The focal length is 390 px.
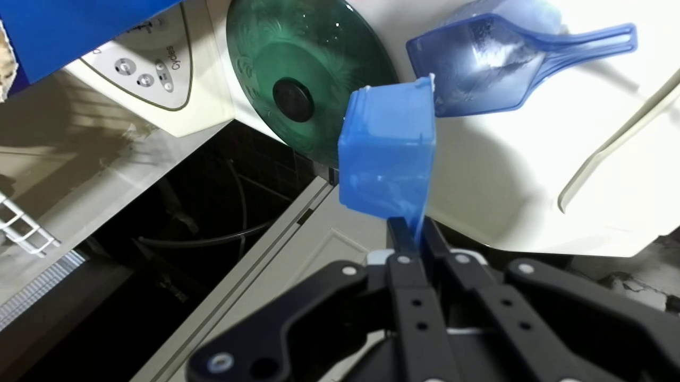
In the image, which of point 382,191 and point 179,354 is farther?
point 179,354

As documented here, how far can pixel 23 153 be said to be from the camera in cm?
66.0

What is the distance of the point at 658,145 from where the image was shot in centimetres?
31.4

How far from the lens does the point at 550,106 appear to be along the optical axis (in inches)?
12.67

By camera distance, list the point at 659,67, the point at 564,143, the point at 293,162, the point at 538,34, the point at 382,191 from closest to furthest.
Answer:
the point at 382,191, the point at 538,34, the point at 659,67, the point at 564,143, the point at 293,162

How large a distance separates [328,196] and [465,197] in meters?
1.382

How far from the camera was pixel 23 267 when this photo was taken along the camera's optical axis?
73.2 centimetres

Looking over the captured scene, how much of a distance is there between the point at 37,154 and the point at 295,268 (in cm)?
101.2

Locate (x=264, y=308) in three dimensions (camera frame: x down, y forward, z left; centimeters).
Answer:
(3.0, 10.1, 2.0)

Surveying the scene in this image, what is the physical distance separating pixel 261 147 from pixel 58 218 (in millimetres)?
1353

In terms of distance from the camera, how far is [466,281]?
4.42 inches

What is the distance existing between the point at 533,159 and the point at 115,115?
29.38 inches

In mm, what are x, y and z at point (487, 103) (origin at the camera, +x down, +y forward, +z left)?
(-62, 265, -99)

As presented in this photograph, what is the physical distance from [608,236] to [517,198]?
119mm

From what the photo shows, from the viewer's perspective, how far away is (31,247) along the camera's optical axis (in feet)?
1.386

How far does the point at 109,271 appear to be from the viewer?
3.225m

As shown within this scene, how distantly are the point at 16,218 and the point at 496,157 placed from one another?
1.602 feet

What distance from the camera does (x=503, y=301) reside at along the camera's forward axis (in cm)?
9.7

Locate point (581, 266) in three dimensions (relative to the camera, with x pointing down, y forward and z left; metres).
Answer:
(0.301, 1.631, -0.997)

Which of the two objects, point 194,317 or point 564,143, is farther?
point 194,317

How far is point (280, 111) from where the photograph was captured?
0.469m

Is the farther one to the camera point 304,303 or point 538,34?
point 538,34

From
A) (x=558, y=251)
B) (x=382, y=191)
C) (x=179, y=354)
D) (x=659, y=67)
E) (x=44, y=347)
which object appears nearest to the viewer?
(x=382, y=191)
